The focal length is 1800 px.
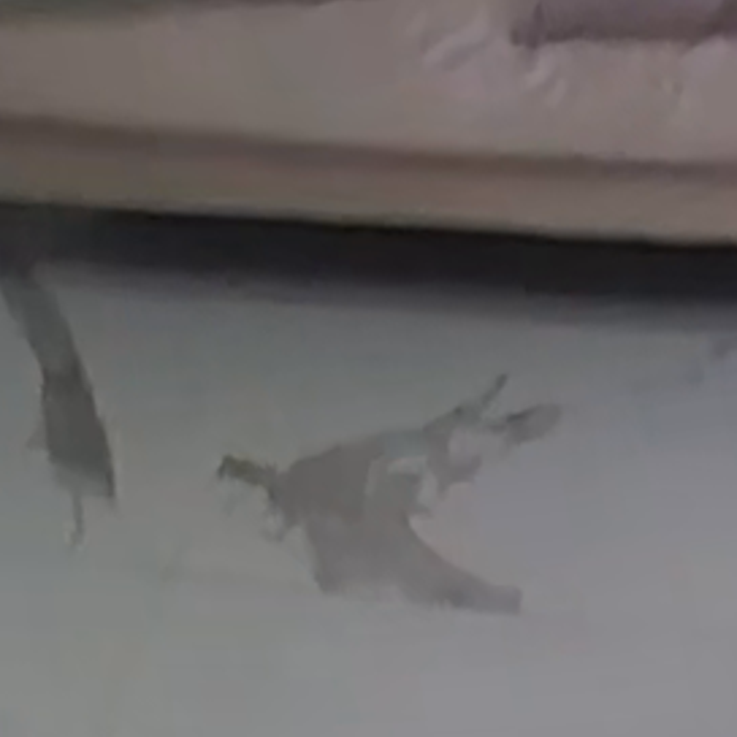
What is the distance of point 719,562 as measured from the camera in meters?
1.443

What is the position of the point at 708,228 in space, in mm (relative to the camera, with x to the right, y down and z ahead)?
(257, -105, 1367)

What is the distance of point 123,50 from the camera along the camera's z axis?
1291mm

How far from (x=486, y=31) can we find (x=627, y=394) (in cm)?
42.3

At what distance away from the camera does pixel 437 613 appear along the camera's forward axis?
1424 millimetres

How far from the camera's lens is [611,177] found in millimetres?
1316

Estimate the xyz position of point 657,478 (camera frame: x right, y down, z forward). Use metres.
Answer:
(0.242, 0.092, 1.498)

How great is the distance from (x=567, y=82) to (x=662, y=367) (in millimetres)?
384

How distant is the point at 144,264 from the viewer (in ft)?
6.018

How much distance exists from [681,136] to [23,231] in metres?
0.757

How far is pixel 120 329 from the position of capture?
1691 mm

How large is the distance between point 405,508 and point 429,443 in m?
0.083

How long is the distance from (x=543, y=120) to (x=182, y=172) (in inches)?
12.12

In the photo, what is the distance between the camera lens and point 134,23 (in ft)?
4.161

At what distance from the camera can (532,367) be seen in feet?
5.272

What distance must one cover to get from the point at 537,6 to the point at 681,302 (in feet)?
1.519

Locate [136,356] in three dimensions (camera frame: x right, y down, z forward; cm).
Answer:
(-21.8, -1.0, 170.6)

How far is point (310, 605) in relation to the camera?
1.451m
